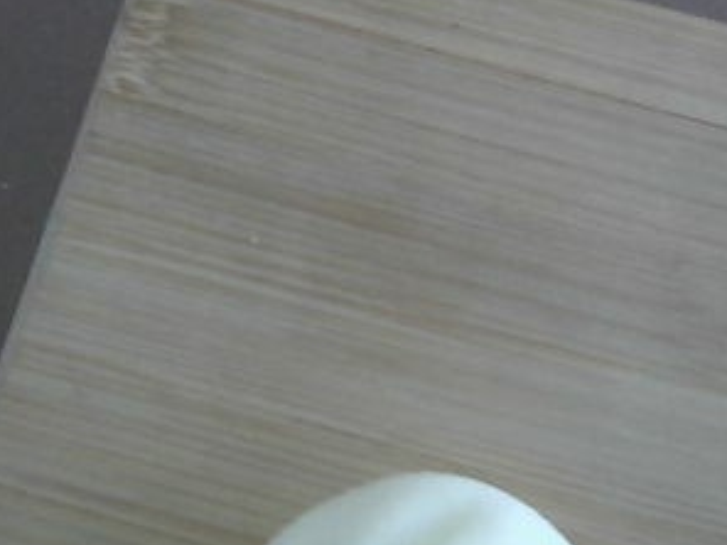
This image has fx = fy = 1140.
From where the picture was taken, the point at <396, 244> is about 0.194 meters away.
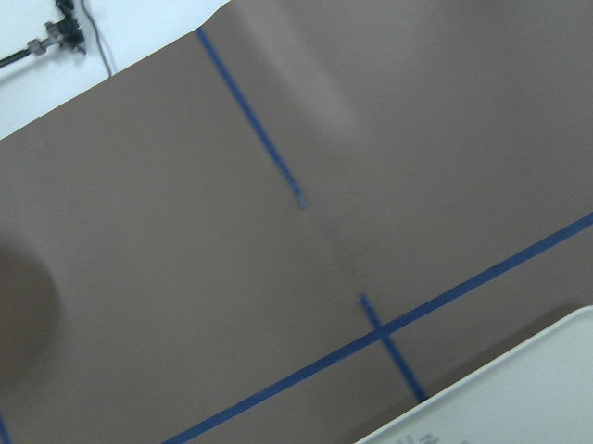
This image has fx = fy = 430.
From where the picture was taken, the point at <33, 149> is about 0.507 meters away.
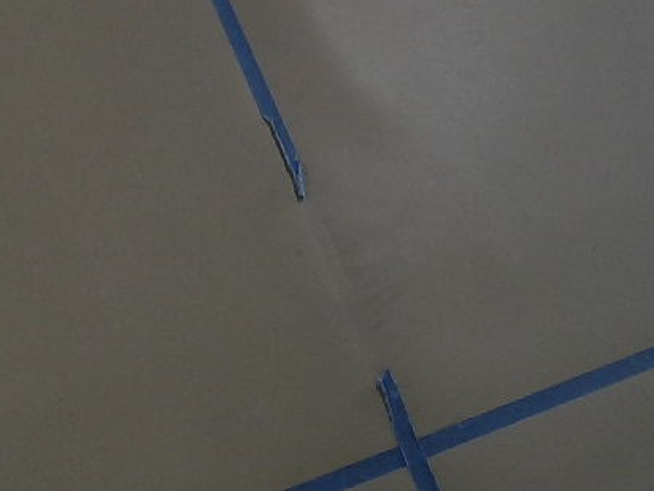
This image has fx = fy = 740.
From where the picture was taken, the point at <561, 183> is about 0.411 meters away.
